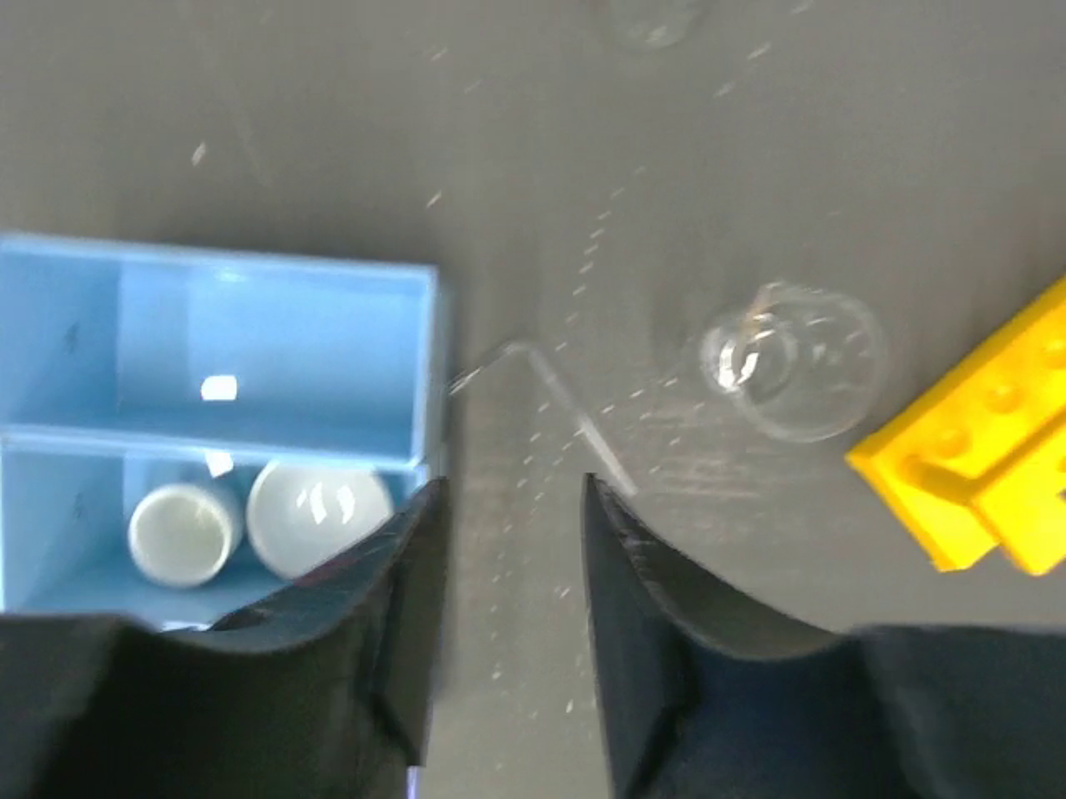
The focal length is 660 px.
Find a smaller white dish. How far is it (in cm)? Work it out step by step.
Pixel: (187, 528)
Endpoints: (129, 535), (242, 535)
Span in pixels = 242 − 129 = 113 px
Actual span ≈ 4.7 cm
Depth = focal length × actual span / span in pixels = 660 × 4.7 / 113 = 27.5 cm
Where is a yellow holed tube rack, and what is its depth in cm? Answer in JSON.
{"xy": [926, 466], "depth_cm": 29.3}
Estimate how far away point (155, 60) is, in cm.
30.4
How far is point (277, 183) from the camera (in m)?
0.310
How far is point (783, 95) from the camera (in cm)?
30.2
